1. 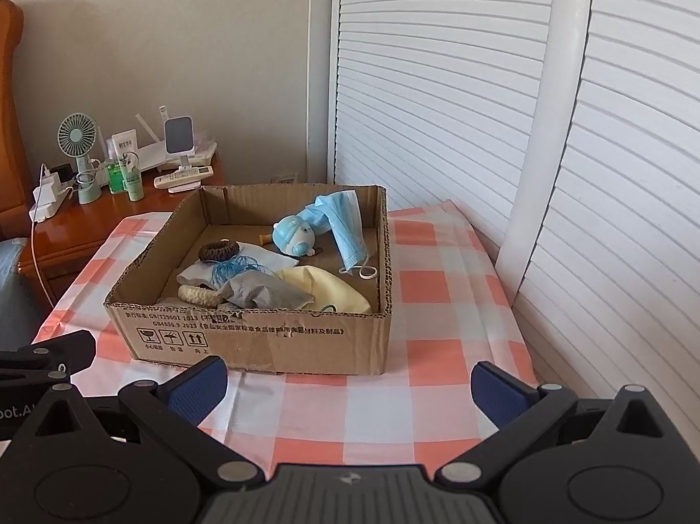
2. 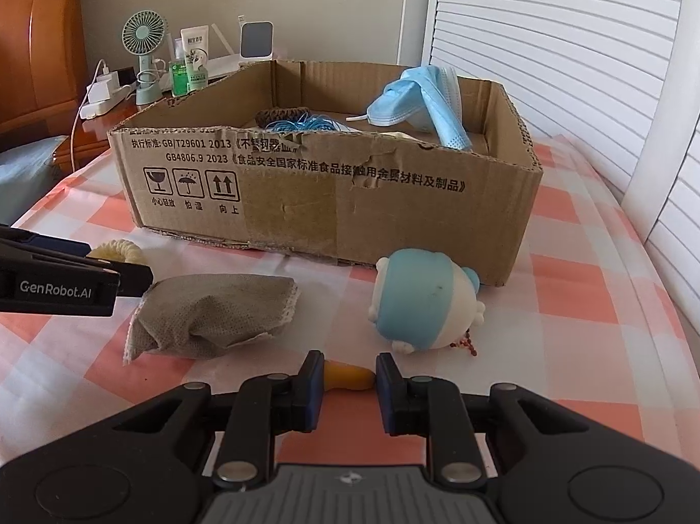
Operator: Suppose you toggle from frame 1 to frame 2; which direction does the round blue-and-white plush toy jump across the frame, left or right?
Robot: right
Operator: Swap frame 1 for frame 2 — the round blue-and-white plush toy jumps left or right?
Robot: right
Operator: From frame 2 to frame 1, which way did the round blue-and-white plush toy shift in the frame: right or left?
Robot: left
